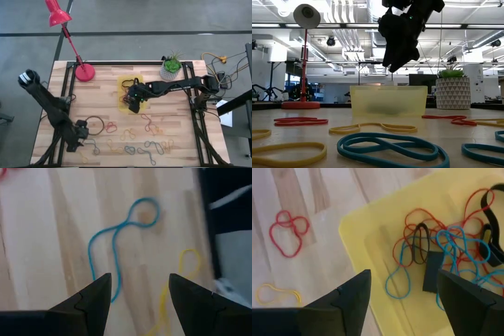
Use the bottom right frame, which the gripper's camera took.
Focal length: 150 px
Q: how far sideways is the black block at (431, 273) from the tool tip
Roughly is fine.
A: 4 cm to the right
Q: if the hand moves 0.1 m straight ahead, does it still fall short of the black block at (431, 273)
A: no
